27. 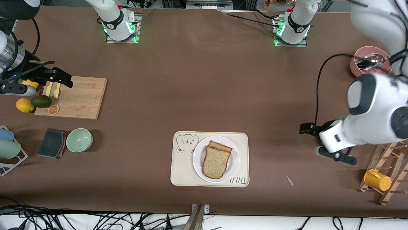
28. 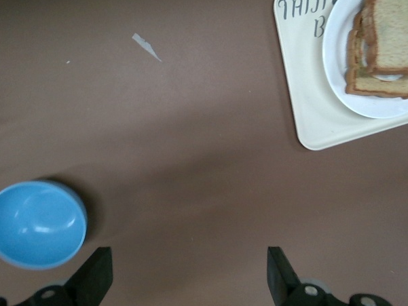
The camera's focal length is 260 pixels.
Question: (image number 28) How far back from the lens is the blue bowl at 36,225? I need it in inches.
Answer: 16.4 inches.

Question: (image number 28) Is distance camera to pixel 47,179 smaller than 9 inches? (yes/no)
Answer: No.

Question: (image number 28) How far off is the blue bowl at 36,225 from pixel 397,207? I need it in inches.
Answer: 25.3 inches.

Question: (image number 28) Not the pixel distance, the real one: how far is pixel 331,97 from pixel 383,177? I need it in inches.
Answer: 7.3 inches.

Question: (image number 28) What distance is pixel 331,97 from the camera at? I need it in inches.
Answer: 17.5 inches.

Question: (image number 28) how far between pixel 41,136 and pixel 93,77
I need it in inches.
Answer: 4.8 inches.

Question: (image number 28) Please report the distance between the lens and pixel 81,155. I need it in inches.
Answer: 16.4 inches.

